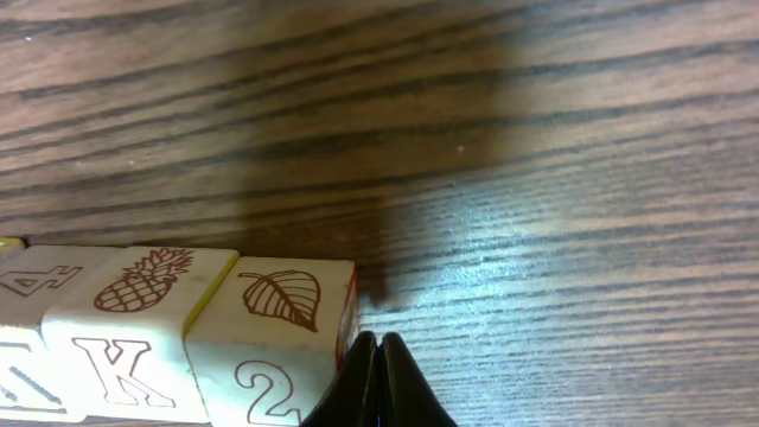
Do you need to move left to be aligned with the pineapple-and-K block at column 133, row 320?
Yes.

